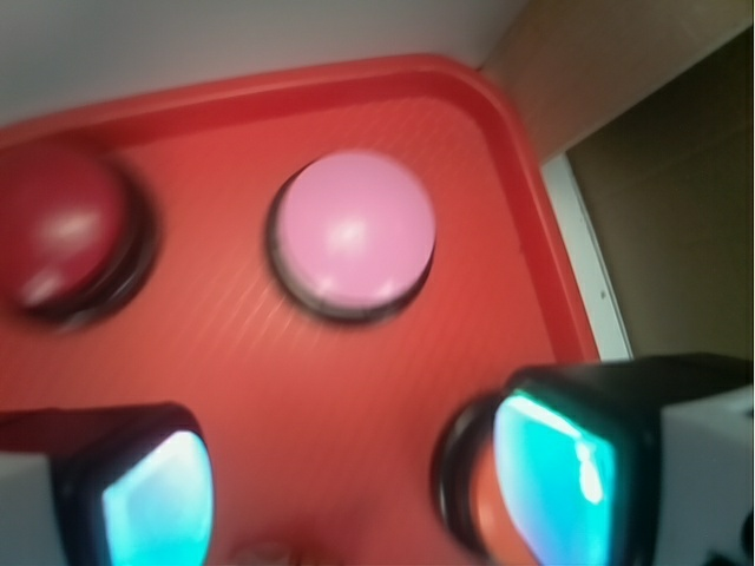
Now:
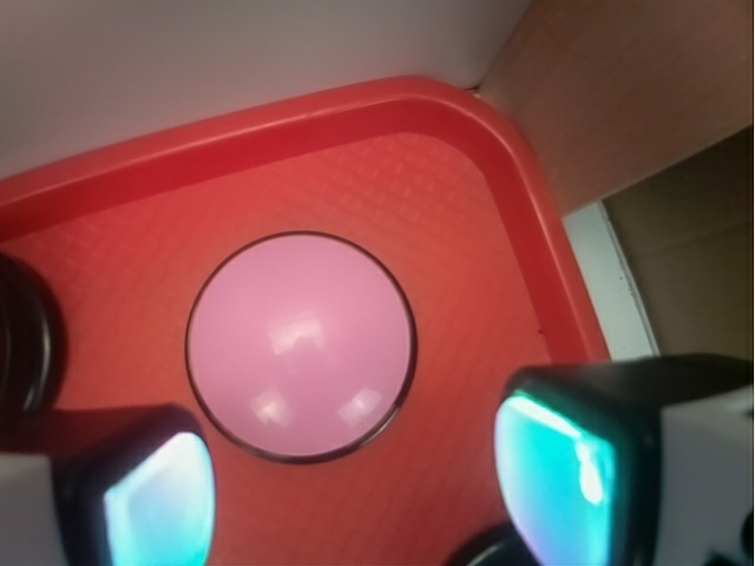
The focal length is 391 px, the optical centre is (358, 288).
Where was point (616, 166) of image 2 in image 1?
[577, 122]
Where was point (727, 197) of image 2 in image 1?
[656, 150]
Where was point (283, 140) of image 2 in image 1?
[338, 93]
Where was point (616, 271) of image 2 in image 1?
[578, 214]
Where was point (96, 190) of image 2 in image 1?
[193, 116]
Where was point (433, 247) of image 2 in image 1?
[444, 181]
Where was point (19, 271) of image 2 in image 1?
[125, 173]
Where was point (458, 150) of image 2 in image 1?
[464, 113]
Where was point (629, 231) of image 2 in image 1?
[588, 184]
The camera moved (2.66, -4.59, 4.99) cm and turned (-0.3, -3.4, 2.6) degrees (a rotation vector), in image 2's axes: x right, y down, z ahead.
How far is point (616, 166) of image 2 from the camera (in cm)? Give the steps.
In image 1: (577, 122)
Lens distortion: too large to triangulate
Depth ≈ 12.5 cm
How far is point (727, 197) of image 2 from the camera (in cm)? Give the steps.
In image 1: (656, 150)
Lens distortion: too large to triangulate
Depth ≈ 12.9 cm
